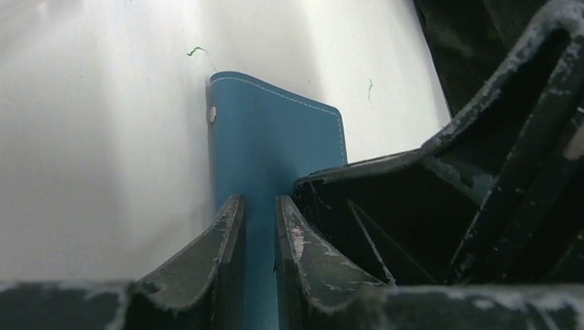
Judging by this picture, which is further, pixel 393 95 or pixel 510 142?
pixel 393 95

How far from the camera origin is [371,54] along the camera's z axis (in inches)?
11.31

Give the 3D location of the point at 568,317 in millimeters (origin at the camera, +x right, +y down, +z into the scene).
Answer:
(21, 11, 33)

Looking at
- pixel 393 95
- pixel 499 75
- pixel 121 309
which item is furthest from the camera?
pixel 393 95

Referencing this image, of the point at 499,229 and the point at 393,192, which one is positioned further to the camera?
the point at 393,192

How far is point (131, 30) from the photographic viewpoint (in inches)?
5.90

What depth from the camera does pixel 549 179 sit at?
0.223 ft

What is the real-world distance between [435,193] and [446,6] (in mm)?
292

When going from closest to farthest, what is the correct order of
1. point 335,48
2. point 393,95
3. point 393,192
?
point 393,192
point 335,48
point 393,95

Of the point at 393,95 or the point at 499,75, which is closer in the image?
the point at 499,75

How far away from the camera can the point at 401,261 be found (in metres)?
0.118

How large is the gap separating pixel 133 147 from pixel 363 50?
18.4cm

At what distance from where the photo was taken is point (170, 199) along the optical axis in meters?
0.146

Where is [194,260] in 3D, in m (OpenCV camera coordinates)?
(-0.020, 0.020, 0.088)

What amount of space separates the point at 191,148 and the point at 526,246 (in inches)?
4.57

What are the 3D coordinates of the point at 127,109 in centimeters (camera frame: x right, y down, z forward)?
(-5.6, -1.9, 14.1)

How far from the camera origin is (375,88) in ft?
0.918

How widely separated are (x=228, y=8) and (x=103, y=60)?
7.3cm

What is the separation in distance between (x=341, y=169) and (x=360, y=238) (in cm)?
2.3

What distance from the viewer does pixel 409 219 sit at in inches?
4.52

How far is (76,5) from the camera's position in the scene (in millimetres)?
135

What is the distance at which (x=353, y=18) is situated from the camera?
281mm
